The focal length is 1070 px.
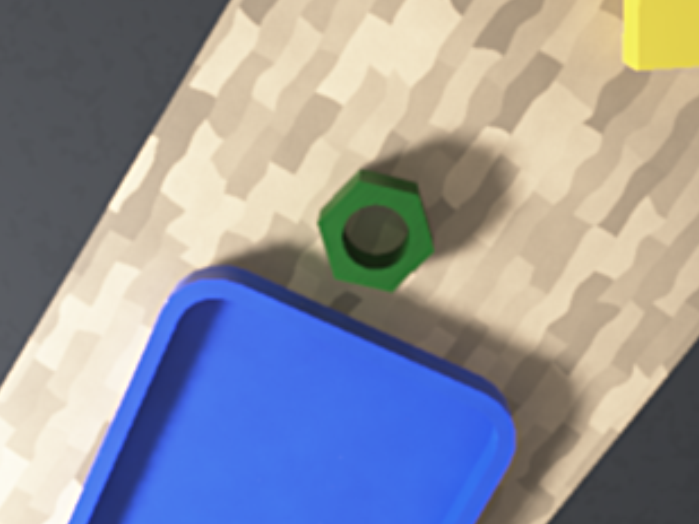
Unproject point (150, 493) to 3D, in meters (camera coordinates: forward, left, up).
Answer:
(0.446, 0.083, -0.097)

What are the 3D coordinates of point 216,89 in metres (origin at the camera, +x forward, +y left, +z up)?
(0.397, 0.048, 0.063)

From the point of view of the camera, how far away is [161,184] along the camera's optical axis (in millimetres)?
409

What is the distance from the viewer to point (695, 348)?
0.421 m

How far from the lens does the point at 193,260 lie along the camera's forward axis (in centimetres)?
41.8

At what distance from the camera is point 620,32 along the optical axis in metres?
0.385

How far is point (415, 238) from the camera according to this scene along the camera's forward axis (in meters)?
0.390

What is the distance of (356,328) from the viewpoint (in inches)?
16.27

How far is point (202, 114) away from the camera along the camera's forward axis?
1.313 feet

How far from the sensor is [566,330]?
16.56 inches
